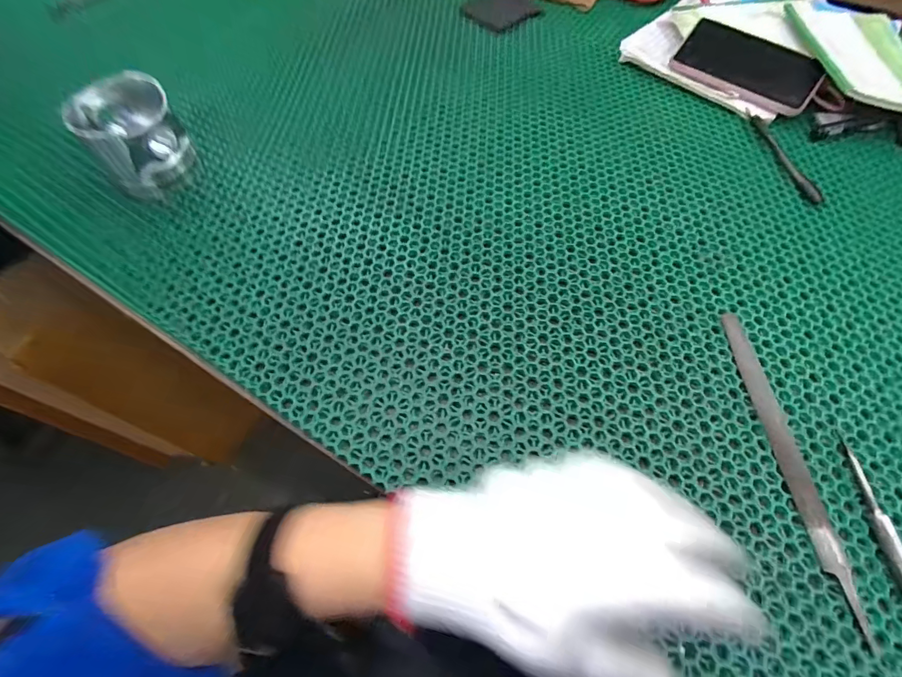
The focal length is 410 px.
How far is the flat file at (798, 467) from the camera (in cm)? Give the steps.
Opposite edges: (725, 313), (875, 655)
Physical size across the view ≈ 28.6 cm
Size in the image = √((875 − 725)² + (655 − 313)²) = 373 px
Depth = focal length × physical size ÷ size in the image = 410 × 28.6 ÷ 373 = 31.4 cm
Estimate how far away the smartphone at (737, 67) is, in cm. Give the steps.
Opposite edges: (684, 41), (814, 93)
Physical size across the view ≈ 17.3 cm
Size in the image = √((814 − 684)² + (93 − 41)²) = 140 px
Depth = focal length × physical size ÷ size in the image = 410 × 17.3 ÷ 140 = 50.7 cm
